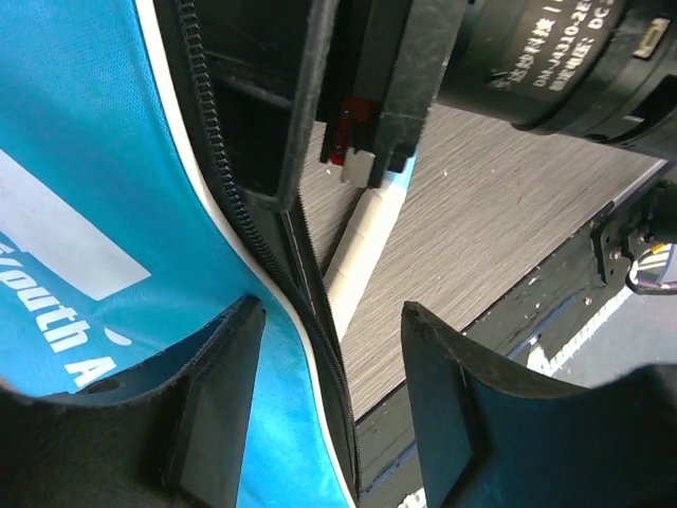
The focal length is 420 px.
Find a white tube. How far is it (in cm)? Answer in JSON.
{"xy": [370, 227], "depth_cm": 24.9}
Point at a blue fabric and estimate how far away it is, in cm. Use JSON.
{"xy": [83, 124], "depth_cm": 10.3}
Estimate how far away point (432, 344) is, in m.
0.102
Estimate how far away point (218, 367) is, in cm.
9.5
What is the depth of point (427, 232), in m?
0.301
